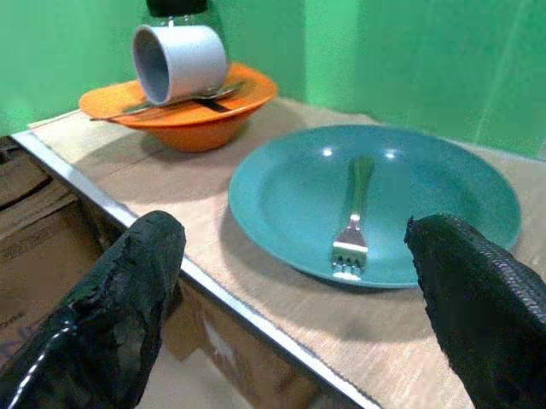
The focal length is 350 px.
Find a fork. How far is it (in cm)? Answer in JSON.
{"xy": [350, 247], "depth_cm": 25.7}
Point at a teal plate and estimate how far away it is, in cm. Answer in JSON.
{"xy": [291, 187], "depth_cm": 33.0}
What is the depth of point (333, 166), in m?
0.355
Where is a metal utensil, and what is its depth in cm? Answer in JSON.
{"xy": [228, 89], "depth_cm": 41.5}
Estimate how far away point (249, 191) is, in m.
0.305
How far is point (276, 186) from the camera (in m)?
0.329
